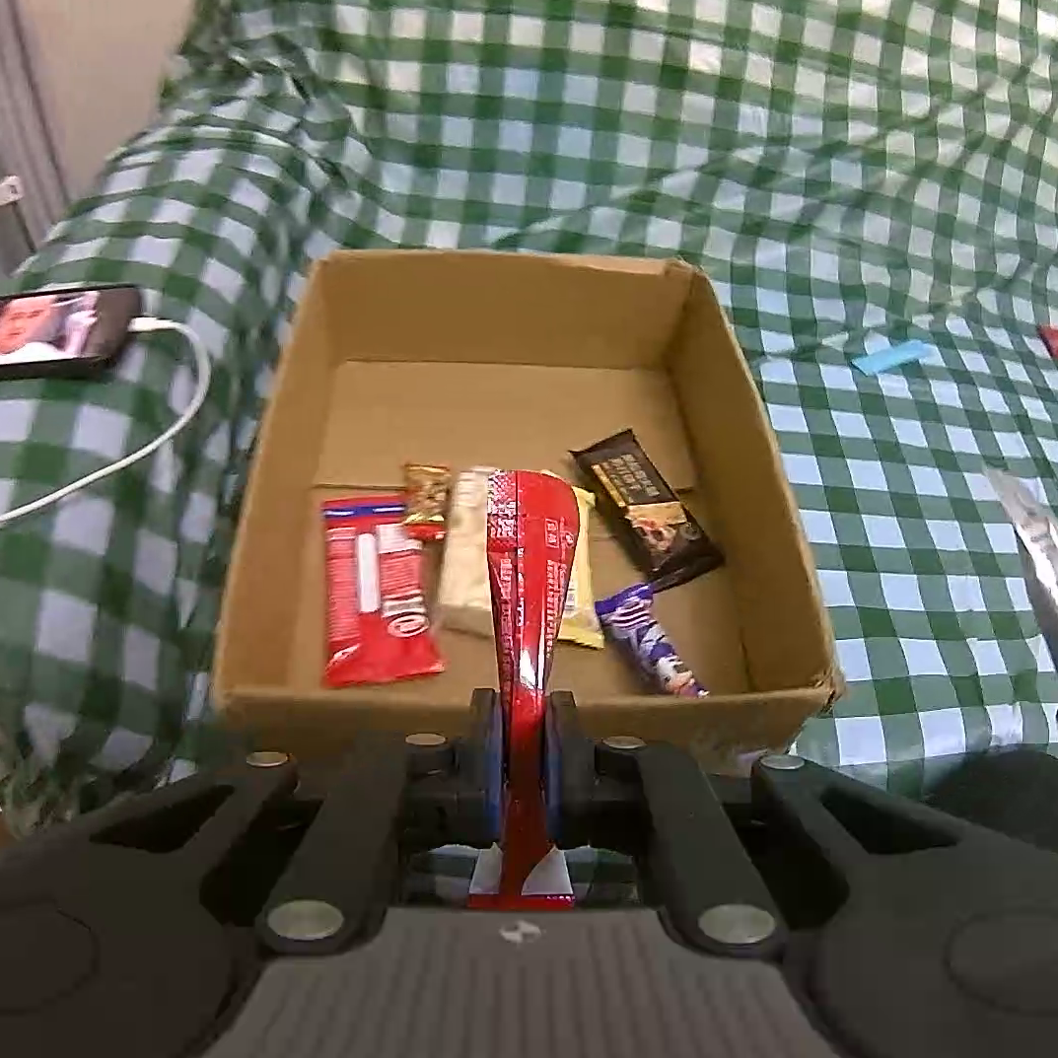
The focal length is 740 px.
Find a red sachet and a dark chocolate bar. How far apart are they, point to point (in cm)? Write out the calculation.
Red sachet: at (379, 633), depth: about 39.3 cm
Dark chocolate bar: at (642, 508), depth: about 45.3 cm
Difference in the image plane: about 16.8 cm
Depth difference = 45.3 - 39.3 = 6.0 cm
Straight-line distance = sqrt(difference in the image plane^2 + depth difference^2) = sqrt(16.8^2 + 6.0^2) = 17.8 cm
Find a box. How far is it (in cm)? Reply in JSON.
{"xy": [417, 357], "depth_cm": 54.6}
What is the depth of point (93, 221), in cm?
44.4
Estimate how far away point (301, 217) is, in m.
0.603
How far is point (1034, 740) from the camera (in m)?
0.391
